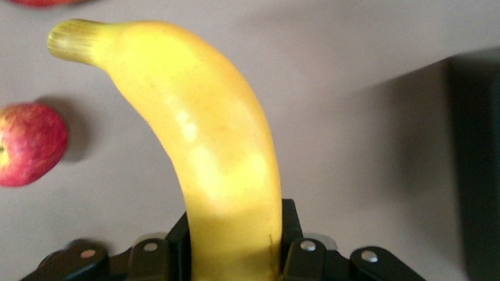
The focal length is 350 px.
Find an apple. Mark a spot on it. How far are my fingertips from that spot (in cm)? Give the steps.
Where the fingertips would meet: at (241, 230), depth: about 16.4 cm
Apple: at (21, 137), depth: about 29.9 cm
Ahead = object depth - fingertip depth = 29.9 - 16.4 = 13.5 cm
Right of the fingertips: about -20.0 cm
Down from the fingertips: about -2.9 cm
Total distance = sqrt(ahead^2 + right^2 + down^2) = sqrt(13.5^2 + (-20.0)^2 + (-2.9)^2) = 24.3 cm
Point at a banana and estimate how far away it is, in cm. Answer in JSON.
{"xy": [200, 106], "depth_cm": 11.6}
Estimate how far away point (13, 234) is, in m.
0.393
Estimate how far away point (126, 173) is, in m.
0.357
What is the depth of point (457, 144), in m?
0.287
